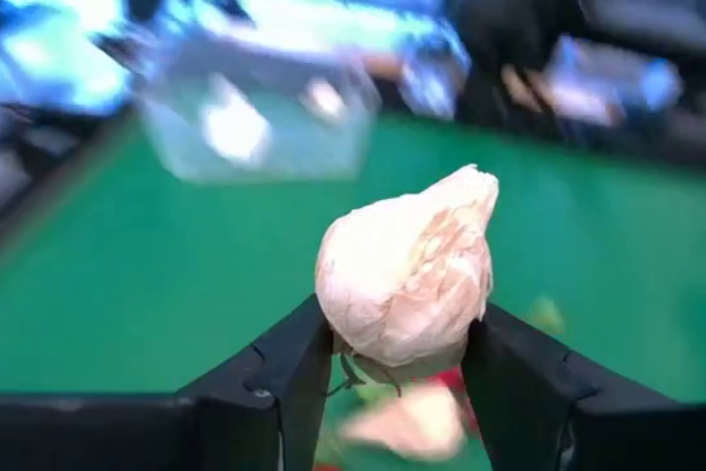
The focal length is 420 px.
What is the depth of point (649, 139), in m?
0.498
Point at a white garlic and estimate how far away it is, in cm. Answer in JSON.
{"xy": [409, 272], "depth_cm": 8.6}
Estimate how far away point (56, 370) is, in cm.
26.6
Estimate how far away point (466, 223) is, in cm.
9.3
